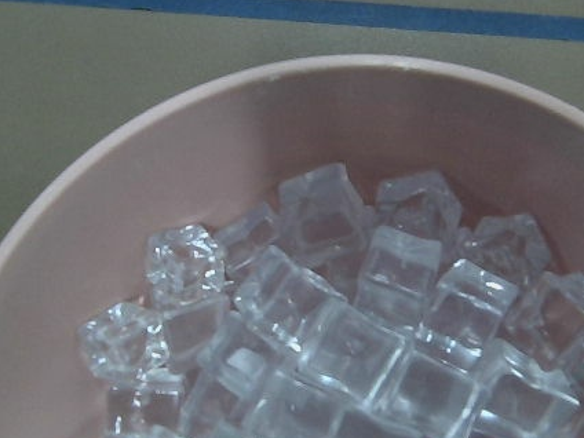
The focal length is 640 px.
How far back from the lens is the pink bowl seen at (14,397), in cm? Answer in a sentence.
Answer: The pink bowl seen at (14,397) is at a depth of 17.2 cm.
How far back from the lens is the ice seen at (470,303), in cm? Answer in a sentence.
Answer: The ice seen at (470,303) is at a depth of 18.7 cm.
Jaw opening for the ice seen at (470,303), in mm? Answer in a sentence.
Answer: From the image, the width of the ice seen at (470,303) is estimated at 21 mm.
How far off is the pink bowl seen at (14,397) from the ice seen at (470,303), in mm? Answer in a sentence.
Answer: A string stretched from the ice seen at (470,303) to the pink bowl seen at (14,397) would measure 130 mm.
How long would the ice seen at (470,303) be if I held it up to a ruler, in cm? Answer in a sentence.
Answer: The true length of the ice seen at (470,303), not its pixel size, is 3.0 cm.
